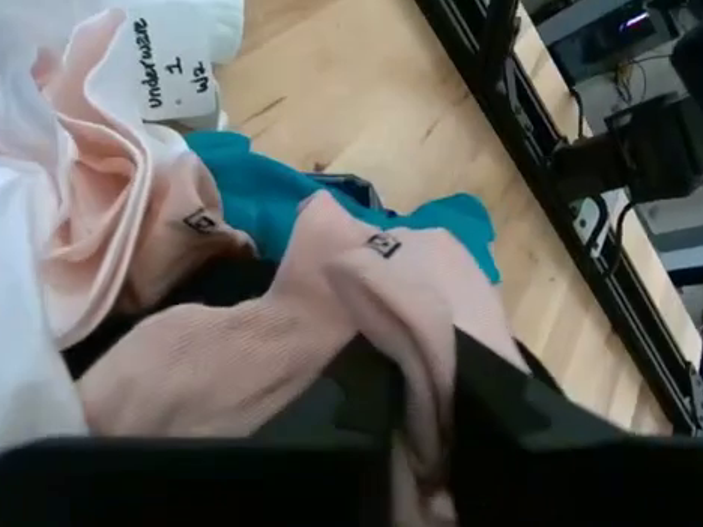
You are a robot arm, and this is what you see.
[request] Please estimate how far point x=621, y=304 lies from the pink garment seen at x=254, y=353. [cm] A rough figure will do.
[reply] About 53 centimetres
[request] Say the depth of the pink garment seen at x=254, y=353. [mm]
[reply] About 100 millimetres
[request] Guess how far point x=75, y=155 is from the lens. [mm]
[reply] About 137 millimetres
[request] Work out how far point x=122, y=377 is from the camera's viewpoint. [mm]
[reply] About 102 millimetres
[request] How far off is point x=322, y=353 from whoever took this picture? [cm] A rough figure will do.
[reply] About 10 centimetres
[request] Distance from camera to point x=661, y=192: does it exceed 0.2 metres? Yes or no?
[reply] Yes
